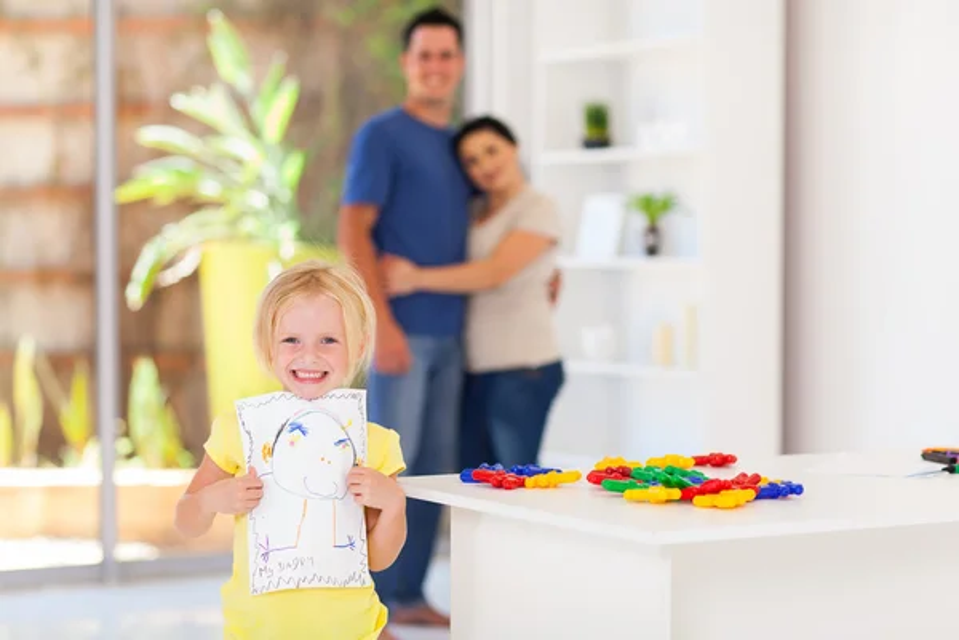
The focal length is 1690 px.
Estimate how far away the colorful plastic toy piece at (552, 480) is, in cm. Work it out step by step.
Edge pixels: (524, 482), (581, 476)
True size ≈ 8.2 cm
Size in the image = √((581 - 524)² + (482 - 476)²) = 57 px
Depth = focal length · true size / size in the image = 1690 · 8.2 / 57 = 243.1 cm
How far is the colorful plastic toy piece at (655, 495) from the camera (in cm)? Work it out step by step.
Edge pixels: (622, 495), (682, 495)
True size ≈ 7.8 cm
Size in the image = 682 - 622 = 60 px
Depth = focal length · true size / size in the image = 1690 · 7.8 / 60 = 219.7 cm
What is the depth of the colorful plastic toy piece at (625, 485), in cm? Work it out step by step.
Edge pixels: (600, 485), (650, 486)
True size ≈ 6.7 cm
Size in the image = √((650 - 600)² + (486 - 485)²) = 50 px
Depth = focal length · true size / size in the image = 1690 · 6.7 / 50 = 226.5 cm
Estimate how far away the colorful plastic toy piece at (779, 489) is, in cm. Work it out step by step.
Edge pixels: (756, 491), (803, 488)
True size ≈ 6.4 cm
Size in the image = √((803 - 756)² + (491 - 488)²) = 47 px
Depth = focal length · true size / size in the image = 1690 · 6.4 / 47 = 230.1 cm
